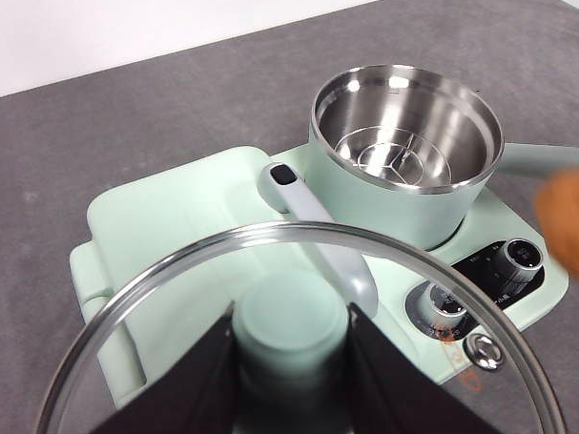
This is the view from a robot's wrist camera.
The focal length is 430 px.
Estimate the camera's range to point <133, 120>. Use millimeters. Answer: Maybe 556 mm.
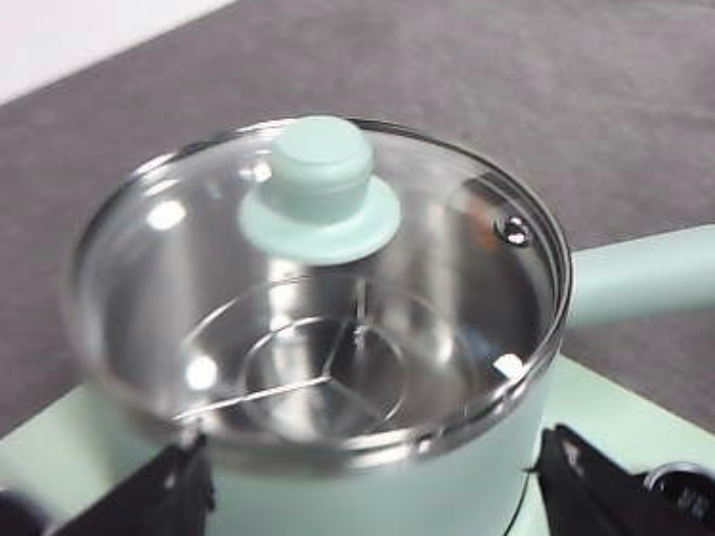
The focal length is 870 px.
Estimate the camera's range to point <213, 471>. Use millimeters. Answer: Maybe 231 mm.
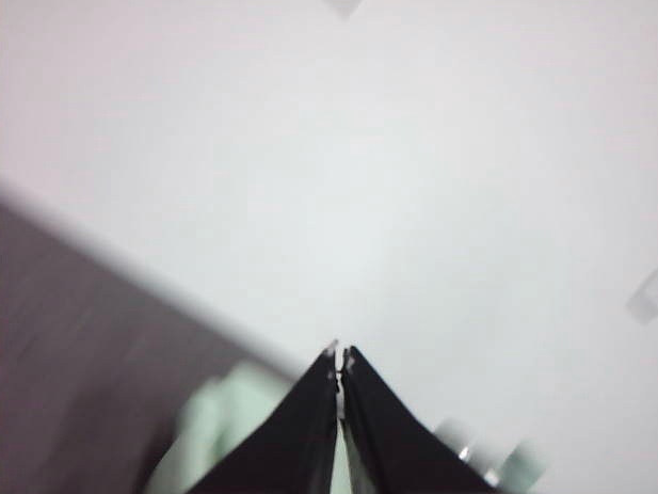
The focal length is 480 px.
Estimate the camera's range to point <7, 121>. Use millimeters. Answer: Maybe 637 mm.
